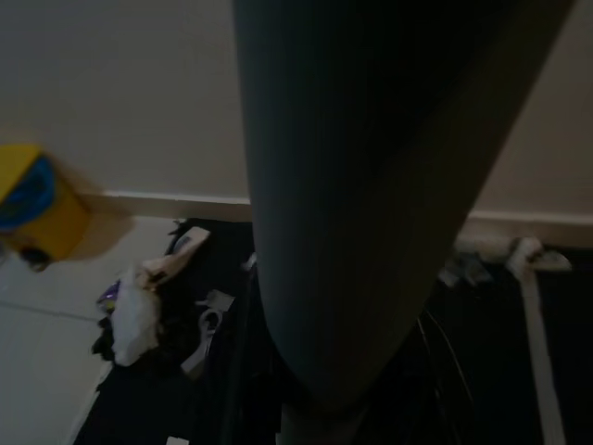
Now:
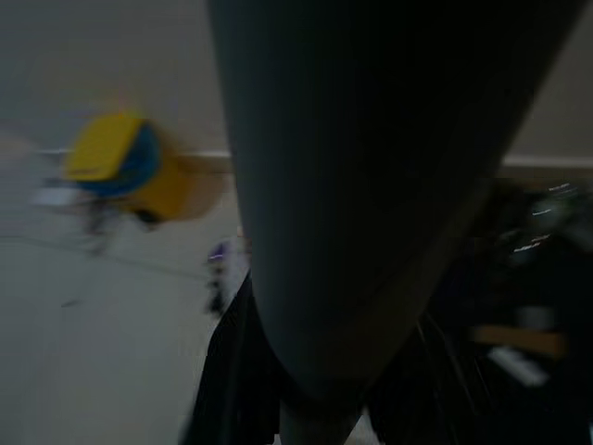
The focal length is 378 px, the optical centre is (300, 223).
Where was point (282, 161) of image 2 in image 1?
on the gripper
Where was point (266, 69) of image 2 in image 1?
on the gripper
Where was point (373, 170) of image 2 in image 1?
on the gripper
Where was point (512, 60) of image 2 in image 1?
on the gripper
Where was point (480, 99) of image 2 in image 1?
on the gripper
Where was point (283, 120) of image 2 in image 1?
on the gripper
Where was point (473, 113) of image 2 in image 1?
on the gripper
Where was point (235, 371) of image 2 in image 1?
on the gripper
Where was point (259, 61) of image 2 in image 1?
on the gripper
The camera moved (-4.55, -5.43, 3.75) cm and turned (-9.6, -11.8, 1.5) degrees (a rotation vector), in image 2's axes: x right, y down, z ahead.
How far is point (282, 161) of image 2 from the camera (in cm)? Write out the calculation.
Same point in image 1: it moves with the camera, so can't triangulate
Estimated depth ≈ 4.5 cm
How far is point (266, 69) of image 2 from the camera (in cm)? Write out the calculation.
Same point in image 1: it moves with the camera, so can't triangulate
Estimated depth ≈ 3.8 cm
